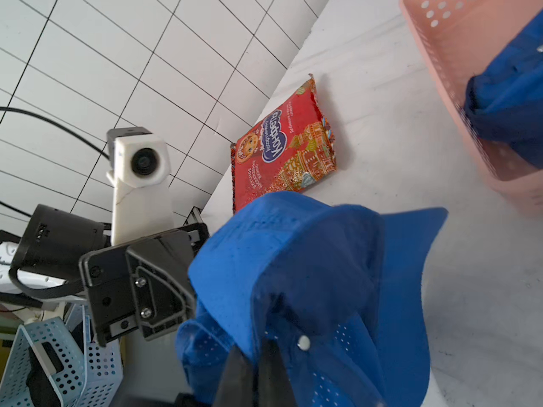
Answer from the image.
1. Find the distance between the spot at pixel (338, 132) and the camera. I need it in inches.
Approx. 19.2 in.
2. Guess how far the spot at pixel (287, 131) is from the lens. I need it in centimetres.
Approx. 51.9 cm.
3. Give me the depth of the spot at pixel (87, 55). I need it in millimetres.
Approx. 507 mm.
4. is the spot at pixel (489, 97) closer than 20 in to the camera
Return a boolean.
True
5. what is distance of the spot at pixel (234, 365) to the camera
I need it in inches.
Approx. 3.2 in.
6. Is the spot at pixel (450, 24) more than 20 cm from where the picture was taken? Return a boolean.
True
